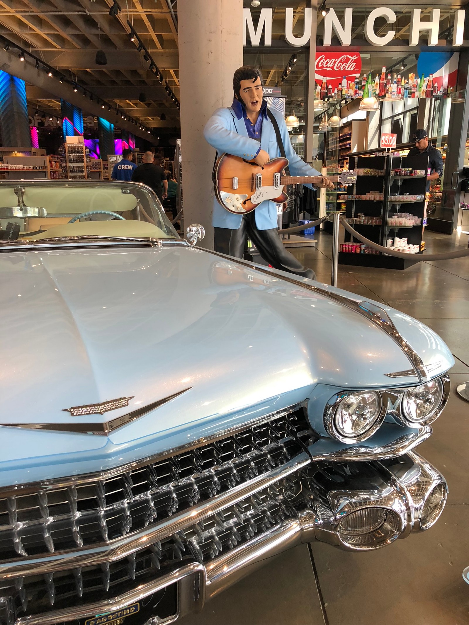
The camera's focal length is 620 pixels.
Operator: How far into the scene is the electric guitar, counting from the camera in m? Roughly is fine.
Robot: 4.2 m
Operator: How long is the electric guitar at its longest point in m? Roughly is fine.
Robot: 1.0 m
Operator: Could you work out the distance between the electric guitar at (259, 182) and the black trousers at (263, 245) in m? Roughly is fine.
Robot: 0.5 m
